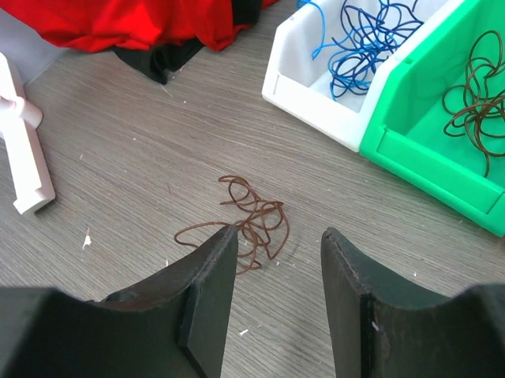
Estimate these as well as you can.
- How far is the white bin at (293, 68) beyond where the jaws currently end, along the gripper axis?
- Roughly 22.9 centimeters
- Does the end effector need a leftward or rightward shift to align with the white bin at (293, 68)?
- Right
